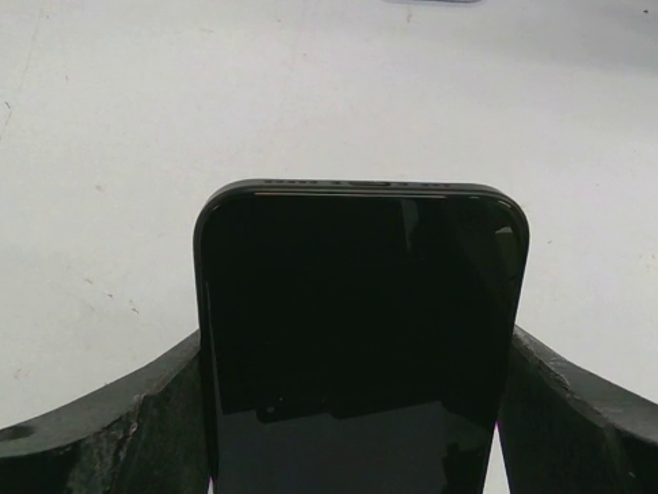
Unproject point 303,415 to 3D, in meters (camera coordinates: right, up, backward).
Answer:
(-0.006, -0.040, -0.126)

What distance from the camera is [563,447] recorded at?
9.0 centimetres

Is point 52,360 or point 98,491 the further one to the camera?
point 52,360

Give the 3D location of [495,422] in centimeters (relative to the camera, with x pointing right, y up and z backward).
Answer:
(4.2, -4.4, -12.9)

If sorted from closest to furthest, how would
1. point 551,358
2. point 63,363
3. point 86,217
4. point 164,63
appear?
1. point 551,358
2. point 63,363
3. point 86,217
4. point 164,63

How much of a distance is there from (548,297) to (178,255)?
0.199 meters

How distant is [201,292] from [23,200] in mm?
246

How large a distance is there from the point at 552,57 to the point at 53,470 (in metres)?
0.337

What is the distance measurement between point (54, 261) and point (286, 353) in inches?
8.91

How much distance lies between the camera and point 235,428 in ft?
0.414

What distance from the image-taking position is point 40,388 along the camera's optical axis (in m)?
0.276

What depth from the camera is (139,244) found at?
0.978ft

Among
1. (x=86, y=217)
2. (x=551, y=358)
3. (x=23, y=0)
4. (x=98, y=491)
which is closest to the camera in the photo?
(x=98, y=491)

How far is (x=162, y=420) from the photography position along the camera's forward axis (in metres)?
0.098

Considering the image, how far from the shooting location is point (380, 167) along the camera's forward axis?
0.989ft

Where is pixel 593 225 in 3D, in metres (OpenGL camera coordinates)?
(0.145, 0.012, -0.281)

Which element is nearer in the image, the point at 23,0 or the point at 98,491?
the point at 98,491

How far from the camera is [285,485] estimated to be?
0.431ft

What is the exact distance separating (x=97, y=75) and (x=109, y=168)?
0.217 feet

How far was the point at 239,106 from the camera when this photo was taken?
322mm

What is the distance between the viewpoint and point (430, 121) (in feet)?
1.015

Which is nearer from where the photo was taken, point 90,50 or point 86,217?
point 86,217

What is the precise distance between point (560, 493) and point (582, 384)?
0.021 m
